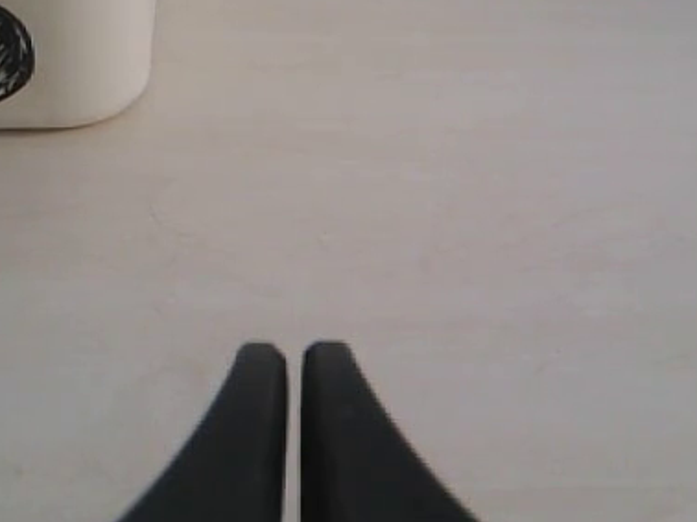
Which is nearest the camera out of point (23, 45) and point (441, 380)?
point (441, 380)

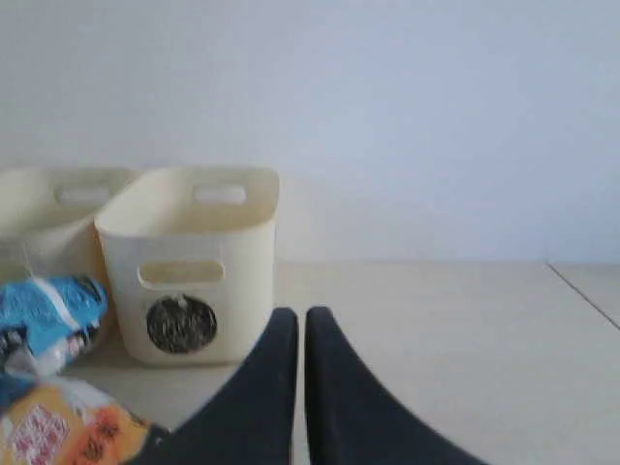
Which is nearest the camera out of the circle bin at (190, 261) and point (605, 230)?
circle bin at (190, 261)

